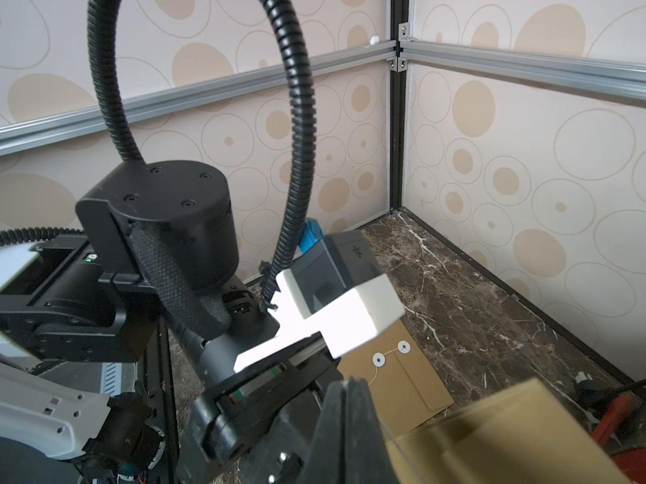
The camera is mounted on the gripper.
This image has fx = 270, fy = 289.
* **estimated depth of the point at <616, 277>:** 42.0 cm
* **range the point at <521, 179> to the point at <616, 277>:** 22.2 cm
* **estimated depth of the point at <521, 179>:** 50.6 cm
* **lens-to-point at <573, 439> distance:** 6.8 cm
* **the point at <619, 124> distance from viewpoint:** 34.6 cm
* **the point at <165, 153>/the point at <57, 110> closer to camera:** the point at <57, 110>
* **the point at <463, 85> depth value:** 53.9 cm
